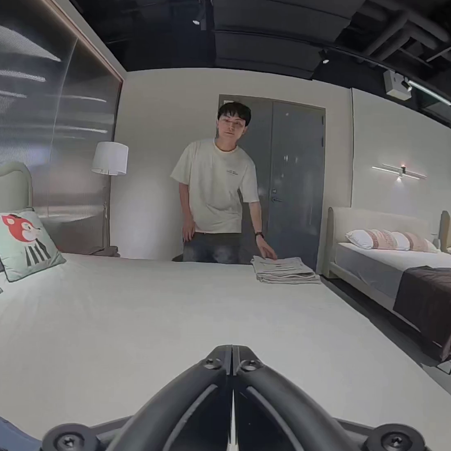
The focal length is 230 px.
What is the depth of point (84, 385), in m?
0.335
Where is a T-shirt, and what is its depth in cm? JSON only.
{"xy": [215, 174], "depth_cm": 141.0}
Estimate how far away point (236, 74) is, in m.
2.542
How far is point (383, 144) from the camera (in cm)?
280.2
